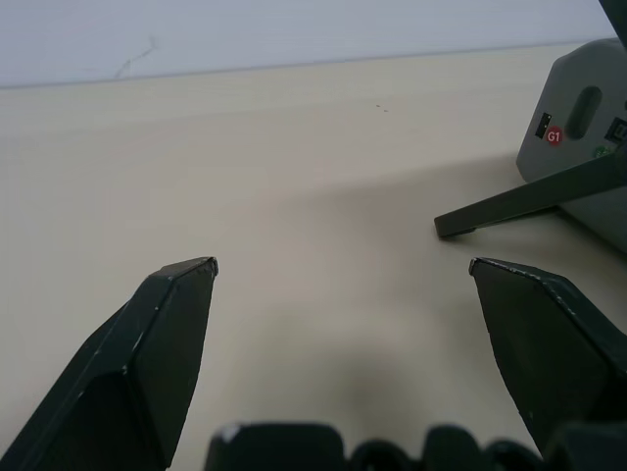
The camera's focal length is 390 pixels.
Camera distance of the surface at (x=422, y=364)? 12.2 centimeters
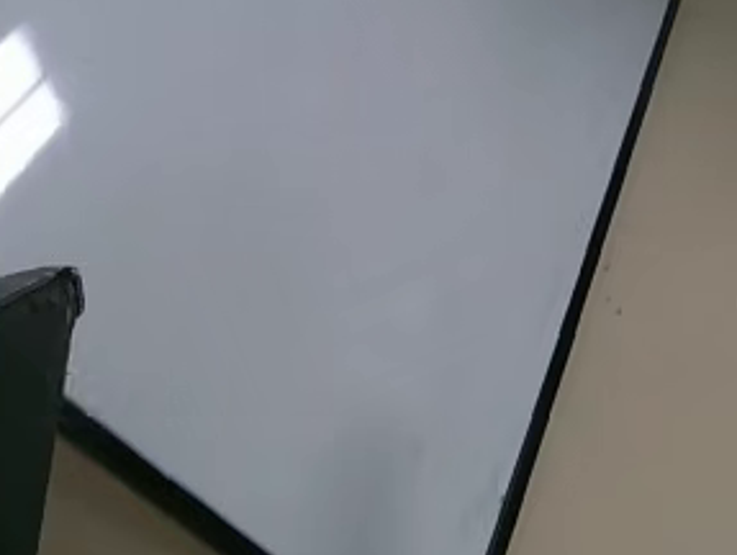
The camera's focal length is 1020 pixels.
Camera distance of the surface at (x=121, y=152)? 20.3 centimeters
